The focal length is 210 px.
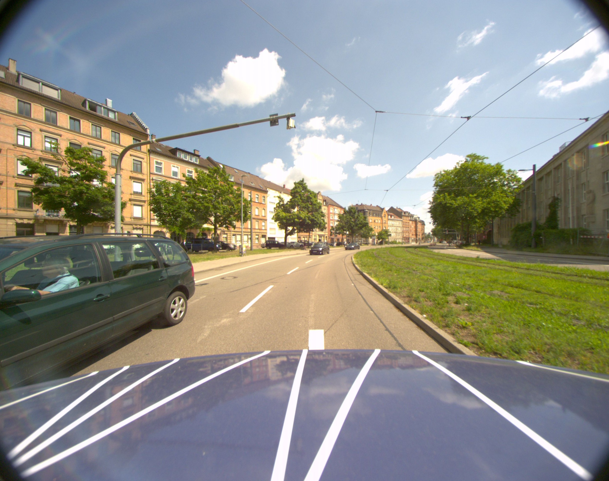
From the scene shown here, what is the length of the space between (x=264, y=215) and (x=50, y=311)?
179ft

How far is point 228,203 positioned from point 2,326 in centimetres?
2696

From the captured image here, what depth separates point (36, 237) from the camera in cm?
2461

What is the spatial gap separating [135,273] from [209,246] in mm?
26771

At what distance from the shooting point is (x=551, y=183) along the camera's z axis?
103 feet

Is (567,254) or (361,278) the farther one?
(567,254)

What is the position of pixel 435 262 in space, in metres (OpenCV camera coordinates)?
(9.01, 1.35, 14.79)

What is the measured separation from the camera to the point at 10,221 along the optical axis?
23.0m

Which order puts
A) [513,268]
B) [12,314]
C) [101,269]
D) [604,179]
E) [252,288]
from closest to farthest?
[12,314]
[101,269]
[252,288]
[513,268]
[604,179]

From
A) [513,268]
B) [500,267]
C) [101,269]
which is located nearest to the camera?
[101,269]

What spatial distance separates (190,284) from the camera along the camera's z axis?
4717mm

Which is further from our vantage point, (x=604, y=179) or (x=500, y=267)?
(x=604, y=179)

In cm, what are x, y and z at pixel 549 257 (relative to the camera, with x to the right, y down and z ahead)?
(1894, 113, 1663)

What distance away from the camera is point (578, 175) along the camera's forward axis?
2436cm

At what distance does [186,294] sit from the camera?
4519mm

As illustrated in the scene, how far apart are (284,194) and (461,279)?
2378 inches

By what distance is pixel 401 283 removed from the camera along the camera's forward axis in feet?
26.2

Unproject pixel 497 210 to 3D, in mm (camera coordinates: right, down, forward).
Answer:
(30800, -5228, 34372)

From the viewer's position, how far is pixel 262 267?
15106mm

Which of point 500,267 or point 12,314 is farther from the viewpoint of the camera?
point 500,267

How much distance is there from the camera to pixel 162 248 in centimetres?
425

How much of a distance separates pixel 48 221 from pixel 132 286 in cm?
3491

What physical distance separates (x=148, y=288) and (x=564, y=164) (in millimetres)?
43924
